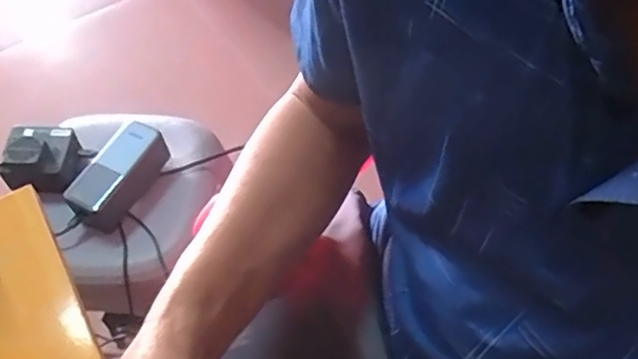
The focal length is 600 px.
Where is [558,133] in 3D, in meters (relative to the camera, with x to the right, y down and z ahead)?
(0.100, -0.019, 0.252)

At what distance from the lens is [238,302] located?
0.376 m

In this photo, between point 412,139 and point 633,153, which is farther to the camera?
point 412,139

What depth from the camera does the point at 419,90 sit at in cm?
31.4

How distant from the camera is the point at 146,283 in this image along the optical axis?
0.685 meters

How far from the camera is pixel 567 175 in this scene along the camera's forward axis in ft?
0.845

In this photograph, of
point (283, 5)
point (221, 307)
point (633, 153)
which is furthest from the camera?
point (283, 5)

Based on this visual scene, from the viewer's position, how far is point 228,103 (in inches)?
71.50

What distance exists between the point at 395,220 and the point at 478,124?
0.134m

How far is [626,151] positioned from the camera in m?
0.228

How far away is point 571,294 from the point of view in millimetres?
296

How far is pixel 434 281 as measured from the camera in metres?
0.381

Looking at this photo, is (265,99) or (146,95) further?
(265,99)

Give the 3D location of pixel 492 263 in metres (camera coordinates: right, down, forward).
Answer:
(0.095, 0.046, 0.331)

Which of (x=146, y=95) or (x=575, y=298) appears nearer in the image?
(x=575, y=298)

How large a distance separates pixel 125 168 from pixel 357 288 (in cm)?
35.9

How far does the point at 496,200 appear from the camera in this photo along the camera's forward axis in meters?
0.304

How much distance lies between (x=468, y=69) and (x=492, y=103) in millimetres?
20

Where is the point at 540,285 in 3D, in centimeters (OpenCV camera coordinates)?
(11.4, 5.4, 31.0)

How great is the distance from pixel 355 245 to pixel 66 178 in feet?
1.324

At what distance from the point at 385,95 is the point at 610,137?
13.5 centimetres

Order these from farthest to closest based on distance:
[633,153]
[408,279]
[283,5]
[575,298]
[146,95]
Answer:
[283,5] → [146,95] → [408,279] → [575,298] → [633,153]

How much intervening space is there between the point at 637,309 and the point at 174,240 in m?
0.556
